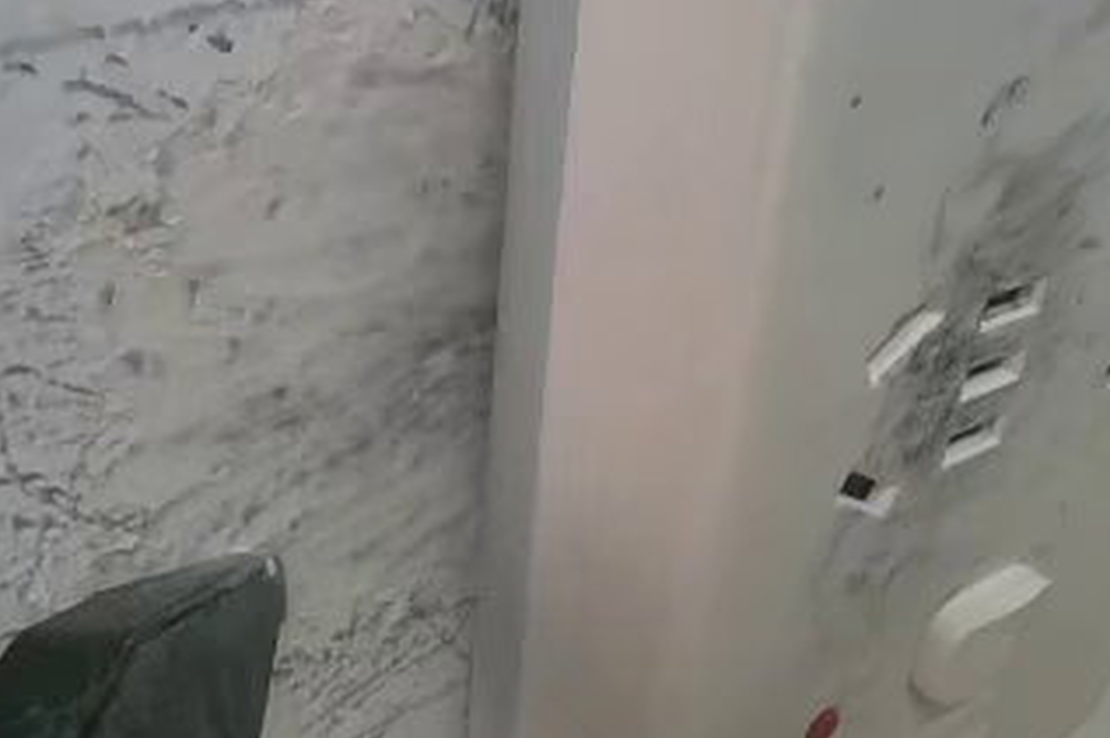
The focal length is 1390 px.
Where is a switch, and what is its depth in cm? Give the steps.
Pixel: (968, 641)
Endpoints: (938, 702), (1009, 565)
Size in pixels = sqrt((1009 - 938)^2 + (702 - 565)^2) = 154 px
Real size ≈ 1.5 cm
Distance = focal length * real size / size in pixels = 1390 * 1.5 / 154 = 13.5 cm
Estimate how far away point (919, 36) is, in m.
0.089
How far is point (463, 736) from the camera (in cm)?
14.1
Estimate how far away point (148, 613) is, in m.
0.082
